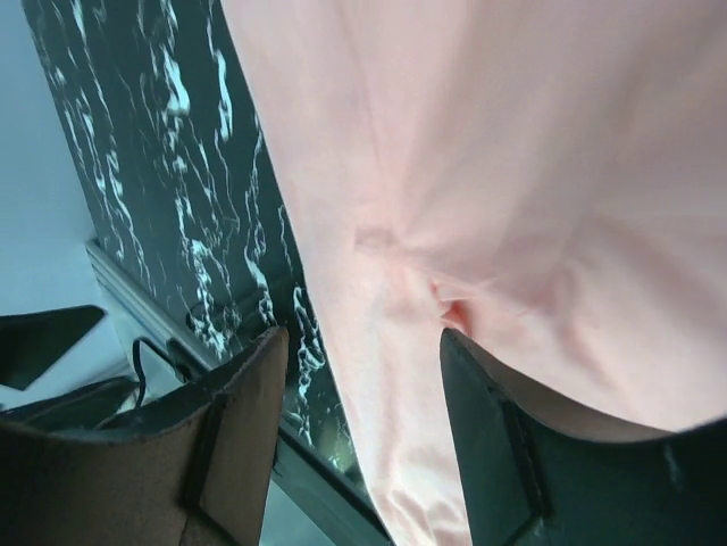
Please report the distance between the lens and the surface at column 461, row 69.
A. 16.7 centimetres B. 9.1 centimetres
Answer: A. 16.7 centimetres
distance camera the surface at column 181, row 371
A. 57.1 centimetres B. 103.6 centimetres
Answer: A. 57.1 centimetres
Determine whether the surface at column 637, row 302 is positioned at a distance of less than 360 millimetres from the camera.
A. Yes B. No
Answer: A. Yes
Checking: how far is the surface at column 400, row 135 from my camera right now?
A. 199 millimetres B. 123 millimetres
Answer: A. 199 millimetres
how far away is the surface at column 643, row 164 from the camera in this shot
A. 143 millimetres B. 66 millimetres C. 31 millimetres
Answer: A. 143 millimetres
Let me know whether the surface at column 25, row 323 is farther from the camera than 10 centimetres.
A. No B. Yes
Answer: B. Yes
